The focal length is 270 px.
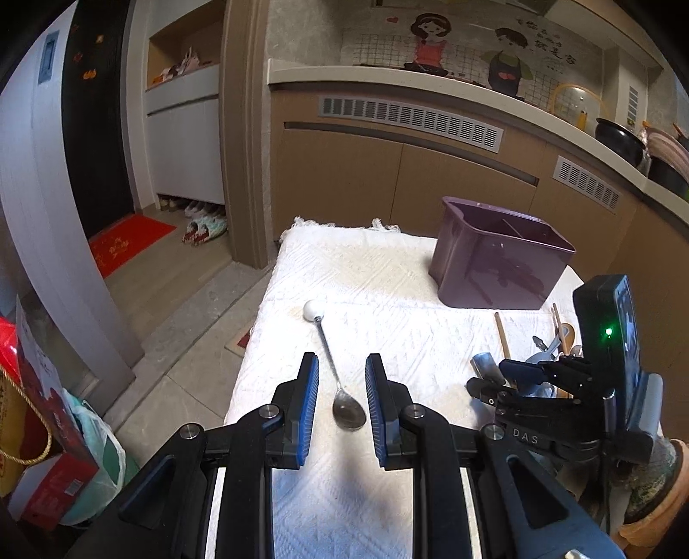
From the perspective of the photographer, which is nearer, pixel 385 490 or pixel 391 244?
pixel 385 490

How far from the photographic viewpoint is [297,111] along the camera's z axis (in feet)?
2.515

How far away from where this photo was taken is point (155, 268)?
109.9cm

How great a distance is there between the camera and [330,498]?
14.0cm

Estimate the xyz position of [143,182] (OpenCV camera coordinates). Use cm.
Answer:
(-154.0, -85.5, 148.9)

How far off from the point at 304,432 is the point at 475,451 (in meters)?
0.053

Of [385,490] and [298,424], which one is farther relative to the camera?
[385,490]

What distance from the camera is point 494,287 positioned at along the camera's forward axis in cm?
27.7

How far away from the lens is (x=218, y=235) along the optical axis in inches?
53.40

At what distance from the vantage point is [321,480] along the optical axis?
0.149 meters

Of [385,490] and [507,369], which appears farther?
[507,369]

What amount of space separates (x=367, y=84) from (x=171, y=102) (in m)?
1.314

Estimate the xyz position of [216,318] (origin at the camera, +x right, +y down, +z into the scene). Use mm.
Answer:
(-472, 95, 910)

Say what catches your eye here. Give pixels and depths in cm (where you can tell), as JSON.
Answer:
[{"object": "holder", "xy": [495, 267], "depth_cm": 25.8}, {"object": "white cloth", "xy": [366, 280], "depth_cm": 32.3}, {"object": "potted plant", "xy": [655, 486]}]

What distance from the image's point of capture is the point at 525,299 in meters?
0.292

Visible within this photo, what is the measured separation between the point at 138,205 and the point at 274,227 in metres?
1.432

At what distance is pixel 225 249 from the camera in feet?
4.140
